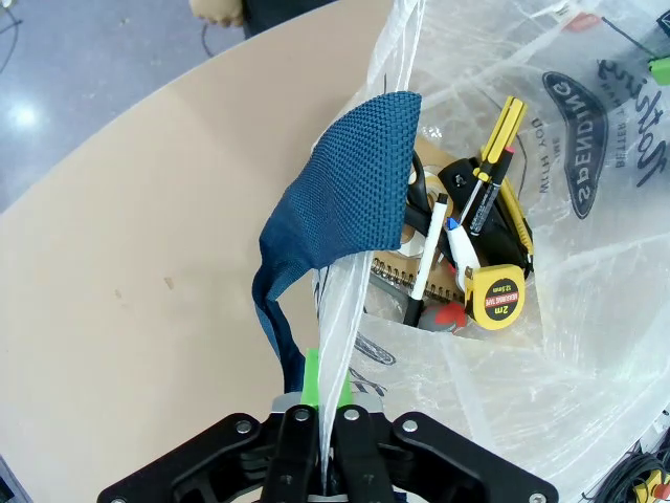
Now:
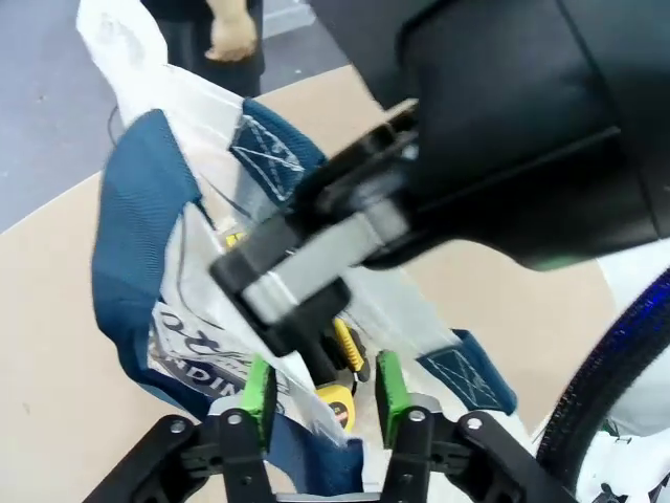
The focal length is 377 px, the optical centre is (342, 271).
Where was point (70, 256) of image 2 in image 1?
[224, 113]
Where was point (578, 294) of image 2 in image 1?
out of view
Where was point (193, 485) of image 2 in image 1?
on the gripper
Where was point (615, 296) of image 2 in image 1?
out of view
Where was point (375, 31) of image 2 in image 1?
out of view
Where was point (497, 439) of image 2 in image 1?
on the gripper
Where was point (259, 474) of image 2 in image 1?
on the gripper
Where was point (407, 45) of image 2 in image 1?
moved
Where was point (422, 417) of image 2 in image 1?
on the gripper
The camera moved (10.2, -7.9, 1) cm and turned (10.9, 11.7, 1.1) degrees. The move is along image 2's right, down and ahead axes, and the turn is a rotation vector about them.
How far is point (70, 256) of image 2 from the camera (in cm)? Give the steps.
Same point in image 1: (224, 113)
Lens distortion: too large to triangulate
Estimated depth ≈ 35.1 cm
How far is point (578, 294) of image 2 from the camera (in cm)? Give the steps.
Same point in image 1: out of view, so can't triangulate
Estimated depth ≈ 54.0 cm
